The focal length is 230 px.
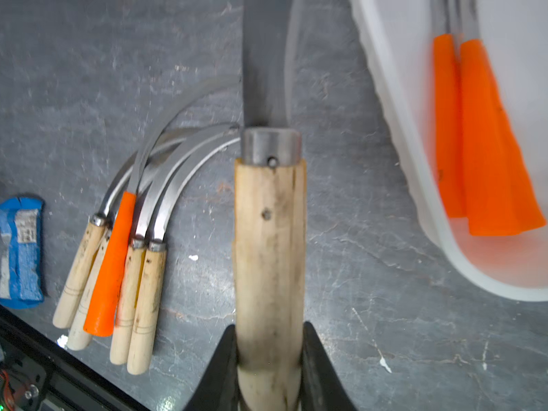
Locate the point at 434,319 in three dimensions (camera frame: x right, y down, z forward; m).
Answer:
(0.151, 0.101, 0.220)

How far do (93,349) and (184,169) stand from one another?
250 millimetres

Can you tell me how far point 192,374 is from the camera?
0.265 m

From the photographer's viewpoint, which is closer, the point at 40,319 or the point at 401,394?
the point at 401,394

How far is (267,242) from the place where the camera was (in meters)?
0.062

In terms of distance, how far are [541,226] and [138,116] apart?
39.0 cm

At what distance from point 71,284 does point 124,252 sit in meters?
0.081

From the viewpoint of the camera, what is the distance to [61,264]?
0.292 meters

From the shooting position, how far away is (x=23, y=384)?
29.4 centimetres

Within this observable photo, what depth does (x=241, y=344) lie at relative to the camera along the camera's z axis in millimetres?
70

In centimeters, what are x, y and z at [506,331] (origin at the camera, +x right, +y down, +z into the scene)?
(20.9, 10.6, 21.1)

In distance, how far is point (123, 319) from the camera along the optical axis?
0.252m

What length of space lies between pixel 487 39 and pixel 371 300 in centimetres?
23.9

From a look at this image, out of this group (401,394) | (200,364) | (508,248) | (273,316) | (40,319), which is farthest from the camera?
(40,319)

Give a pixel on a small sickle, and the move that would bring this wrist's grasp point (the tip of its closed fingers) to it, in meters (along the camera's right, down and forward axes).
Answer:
(268, 231), offset (0.000, -0.044, -0.034)

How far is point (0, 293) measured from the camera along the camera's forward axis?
28.9 cm

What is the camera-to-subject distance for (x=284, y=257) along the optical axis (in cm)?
6.4
